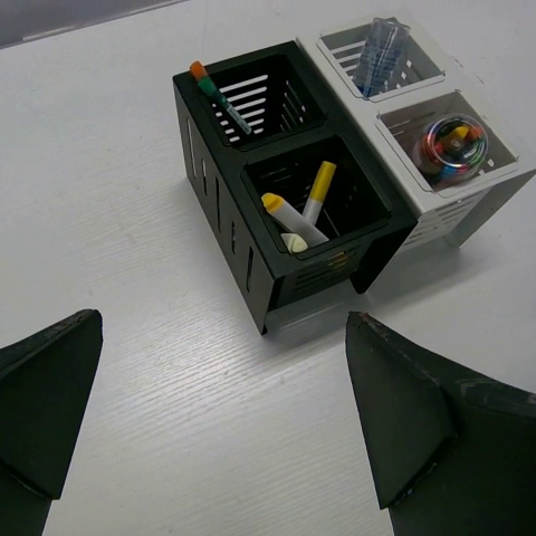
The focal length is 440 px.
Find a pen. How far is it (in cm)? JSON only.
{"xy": [197, 69], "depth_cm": 32.9}
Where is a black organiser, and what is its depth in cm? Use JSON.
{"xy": [219, 153], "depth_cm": 31.1}
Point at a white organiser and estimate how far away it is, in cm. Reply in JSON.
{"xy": [430, 88], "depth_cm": 33.8}
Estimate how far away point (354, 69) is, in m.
0.408
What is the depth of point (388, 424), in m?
0.107
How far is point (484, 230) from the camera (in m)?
0.437
